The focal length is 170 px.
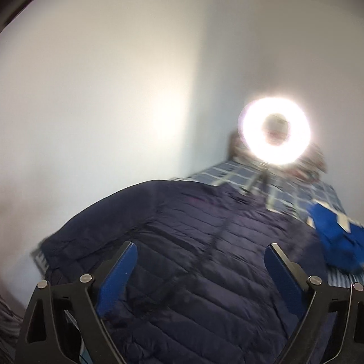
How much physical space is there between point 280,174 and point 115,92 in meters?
1.230

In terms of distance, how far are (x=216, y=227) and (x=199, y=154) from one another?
1.374 ft

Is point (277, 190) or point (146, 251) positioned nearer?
point (146, 251)

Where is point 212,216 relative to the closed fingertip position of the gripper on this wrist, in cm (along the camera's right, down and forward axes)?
(8.9, 7.3, 44.6)

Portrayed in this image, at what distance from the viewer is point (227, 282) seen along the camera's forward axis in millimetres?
342

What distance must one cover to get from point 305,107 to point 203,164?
1.268 meters

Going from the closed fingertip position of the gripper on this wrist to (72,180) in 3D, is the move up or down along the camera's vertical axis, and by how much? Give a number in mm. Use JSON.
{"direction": "up", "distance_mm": 51}

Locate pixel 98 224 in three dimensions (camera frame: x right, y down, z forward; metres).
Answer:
(-0.237, 0.113, 0.428)

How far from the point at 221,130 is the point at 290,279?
99.9 centimetres

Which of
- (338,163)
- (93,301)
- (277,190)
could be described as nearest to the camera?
(93,301)

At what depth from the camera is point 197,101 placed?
642 millimetres

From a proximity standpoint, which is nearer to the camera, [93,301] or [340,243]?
[93,301]

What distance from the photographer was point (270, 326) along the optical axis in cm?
22.3

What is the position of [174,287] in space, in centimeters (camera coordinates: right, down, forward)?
(-2.2, 23.3, 32.8)

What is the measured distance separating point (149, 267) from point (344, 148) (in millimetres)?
1873

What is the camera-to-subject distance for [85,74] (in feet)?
0.830

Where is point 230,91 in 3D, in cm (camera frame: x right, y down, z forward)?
(26.6, -53.2, 87.0)

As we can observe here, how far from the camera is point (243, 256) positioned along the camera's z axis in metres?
0.415

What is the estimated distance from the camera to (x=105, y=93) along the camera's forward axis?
315mm

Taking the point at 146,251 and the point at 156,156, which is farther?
the point at 156,156

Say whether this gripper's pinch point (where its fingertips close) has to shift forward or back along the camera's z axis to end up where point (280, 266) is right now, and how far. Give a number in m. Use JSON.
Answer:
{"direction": "back", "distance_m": 0.050}

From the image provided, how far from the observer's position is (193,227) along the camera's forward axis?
51.8 centimetres

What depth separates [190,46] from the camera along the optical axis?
1.507 feet

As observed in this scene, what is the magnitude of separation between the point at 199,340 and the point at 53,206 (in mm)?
401

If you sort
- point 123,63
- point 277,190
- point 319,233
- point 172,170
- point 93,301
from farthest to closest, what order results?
point 277,190 → point 172,170 → point 319,233 → point 123,63 → point 93,301

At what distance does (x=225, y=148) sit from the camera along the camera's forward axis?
115.0cm

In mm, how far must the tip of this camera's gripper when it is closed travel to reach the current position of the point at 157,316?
270
